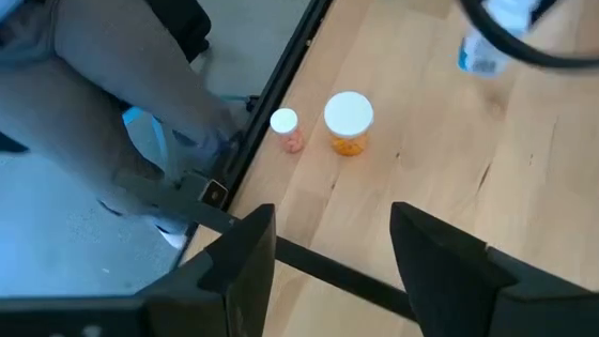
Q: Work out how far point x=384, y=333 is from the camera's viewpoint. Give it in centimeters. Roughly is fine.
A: roughly 28 centimeters
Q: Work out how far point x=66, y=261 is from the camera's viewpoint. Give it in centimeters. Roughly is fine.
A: roughly 125 centimeters
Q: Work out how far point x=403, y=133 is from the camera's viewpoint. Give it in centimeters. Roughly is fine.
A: roughly 37 centimeters
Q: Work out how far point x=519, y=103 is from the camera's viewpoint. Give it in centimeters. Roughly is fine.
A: roughly 36 centimeters
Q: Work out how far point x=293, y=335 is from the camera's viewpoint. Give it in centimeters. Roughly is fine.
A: roughly 29 centimeters
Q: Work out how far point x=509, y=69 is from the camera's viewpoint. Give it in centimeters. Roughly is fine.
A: roughly 38 centimeters
